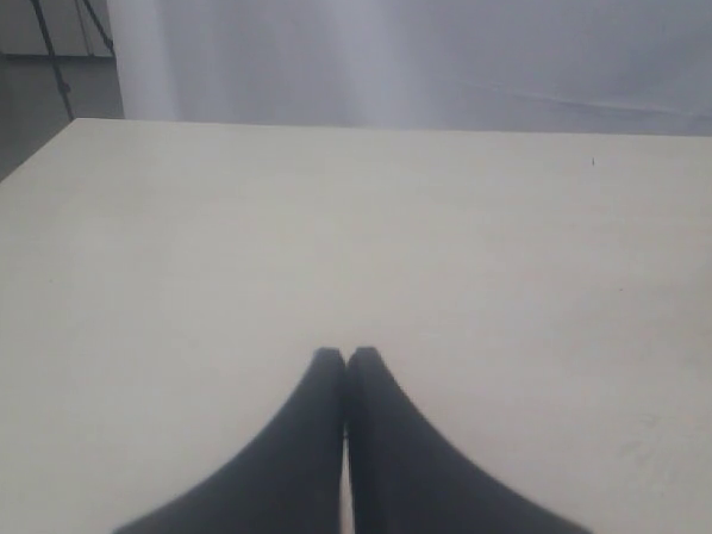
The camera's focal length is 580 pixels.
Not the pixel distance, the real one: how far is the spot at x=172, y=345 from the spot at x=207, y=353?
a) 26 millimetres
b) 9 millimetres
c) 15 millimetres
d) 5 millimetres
a)
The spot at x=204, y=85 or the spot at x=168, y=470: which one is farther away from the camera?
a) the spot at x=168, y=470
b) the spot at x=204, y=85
b)
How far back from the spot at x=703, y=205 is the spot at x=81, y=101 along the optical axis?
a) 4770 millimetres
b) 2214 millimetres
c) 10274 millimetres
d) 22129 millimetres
b)
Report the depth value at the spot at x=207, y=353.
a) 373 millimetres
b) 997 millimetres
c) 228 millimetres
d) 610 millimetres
a)
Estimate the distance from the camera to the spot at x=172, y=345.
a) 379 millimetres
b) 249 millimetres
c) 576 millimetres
a)
